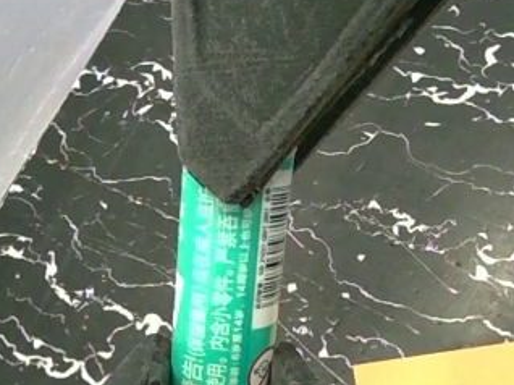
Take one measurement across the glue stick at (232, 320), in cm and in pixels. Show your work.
Actual size ≈ 1.8 cm
Opposite edges: (174, 315), (275, 324)
Size in pixels = √((275 - 174)² + (324 - 315)²) = 101 px
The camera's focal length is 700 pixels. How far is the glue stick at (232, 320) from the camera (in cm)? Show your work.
Distance from the camera = focal length · actual size / size in pixels = 700 · 1.8 / 101 = 12.5 cm
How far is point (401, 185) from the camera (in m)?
0.46
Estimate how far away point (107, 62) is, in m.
0.58
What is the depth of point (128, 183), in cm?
53.1
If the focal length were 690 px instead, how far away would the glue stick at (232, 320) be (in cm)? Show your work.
Distance from the camera = focal length · actual size / size in pixels = 690 · 1.8 / 101 = 12.3 cm
